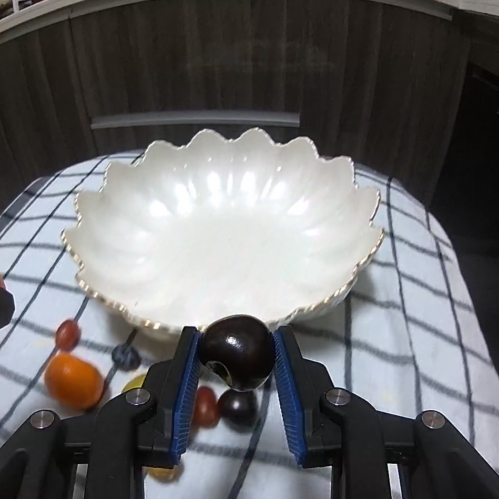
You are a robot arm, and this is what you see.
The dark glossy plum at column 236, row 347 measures 26mm across.
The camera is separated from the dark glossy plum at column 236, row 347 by 104mm.
